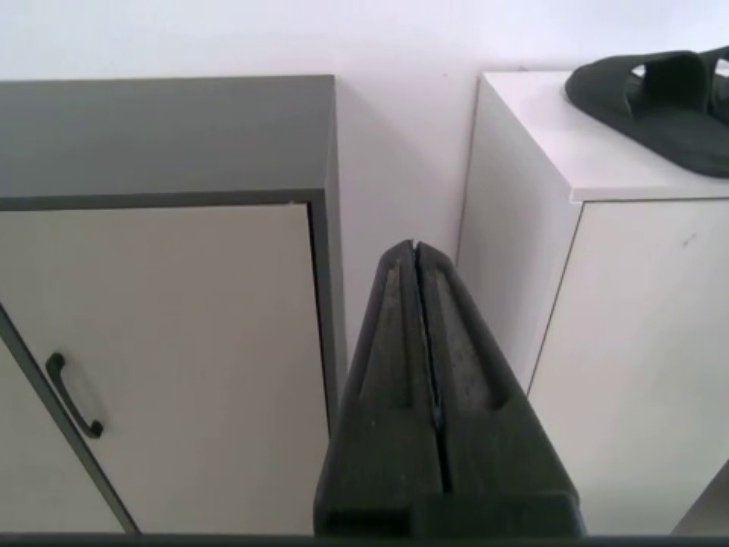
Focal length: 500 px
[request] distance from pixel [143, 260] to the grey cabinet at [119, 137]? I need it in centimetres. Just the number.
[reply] 12.3
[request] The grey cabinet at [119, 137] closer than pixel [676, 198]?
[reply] No.
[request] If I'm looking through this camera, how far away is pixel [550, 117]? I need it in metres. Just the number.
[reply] 0.445
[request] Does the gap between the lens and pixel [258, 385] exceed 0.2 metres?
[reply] Yes.
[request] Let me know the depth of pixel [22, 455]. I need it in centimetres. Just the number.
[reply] 50.5
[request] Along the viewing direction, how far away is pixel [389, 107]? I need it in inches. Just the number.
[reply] 22.9
